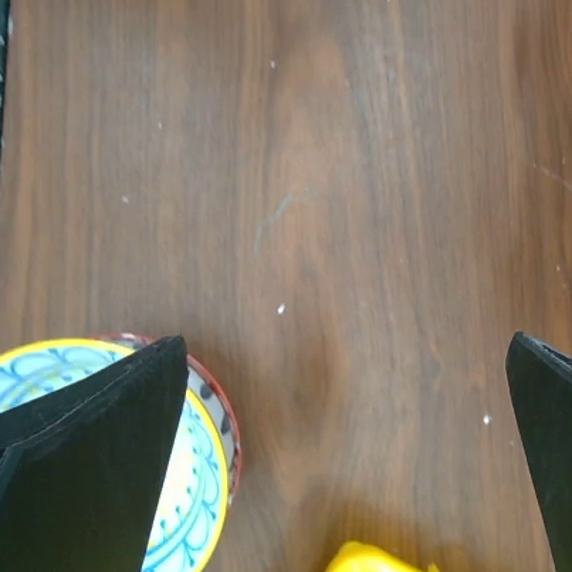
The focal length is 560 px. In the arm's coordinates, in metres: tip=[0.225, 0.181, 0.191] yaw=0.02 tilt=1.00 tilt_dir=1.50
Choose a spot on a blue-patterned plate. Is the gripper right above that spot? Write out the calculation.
Blue-patterned plate: at (34, 371)
Going straight down, the gripper lands at: (304, 346)
Error right in the picture ≈ -0.114 m
Error up in the picture ≈ -0.011 m
Picture right, in the arm's axes = (cos(yaw), sin(yaw)) = (cos(0.02), sin(0.02)) = (1.000, 0.020)
Picture up, in the arm's axes = (-sin(yaw), cos(yaw)) = (-0.020, 1.000)
Move = error right × picture right + error up × picture up = -0.114 × (1.000, 0.020) + (-0.011) × (-0.020, 1.000) = (-0.114, -0.013) m
New position = tip + move = (0.225, 0.181) + (-0.114, -0.013) = (0.111, 0.168) m
Distance to move = √((-0.114)² + (-0.013)²) = 0.115 m
Lined up (within 0.02 m)? 0.115 ≥ 0.02, so no
